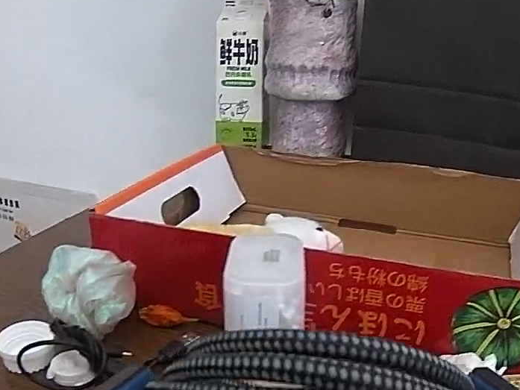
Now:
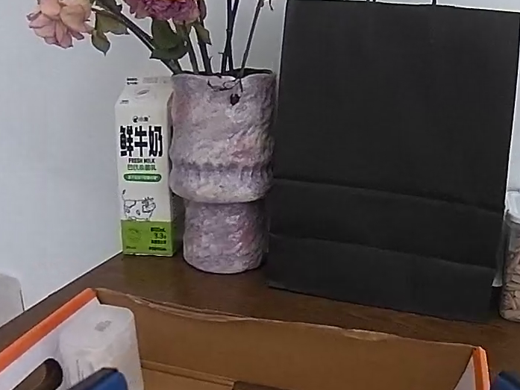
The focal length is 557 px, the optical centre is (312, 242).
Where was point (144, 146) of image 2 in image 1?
[241, 56]
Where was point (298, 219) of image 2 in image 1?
[378, 113]
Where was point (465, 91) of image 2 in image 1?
[516, 9]
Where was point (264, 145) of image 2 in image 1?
[348, 54]
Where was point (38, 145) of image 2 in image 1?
[128, 68]
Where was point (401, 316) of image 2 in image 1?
hidden
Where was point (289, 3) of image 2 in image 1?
out of view
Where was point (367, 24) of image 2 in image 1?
out of view
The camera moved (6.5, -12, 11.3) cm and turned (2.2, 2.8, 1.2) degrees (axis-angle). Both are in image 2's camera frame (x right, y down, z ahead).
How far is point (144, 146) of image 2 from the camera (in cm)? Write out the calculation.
Same point in image 1: (241, 56)
Lens distortion: too large to triangulate
Estimated depth: about 67.8 cm
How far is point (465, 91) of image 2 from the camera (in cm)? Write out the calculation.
Same point in image 1: (516, 9)
Lens distortion: too large to triangulate
Estimated depth: about 52.3 cm
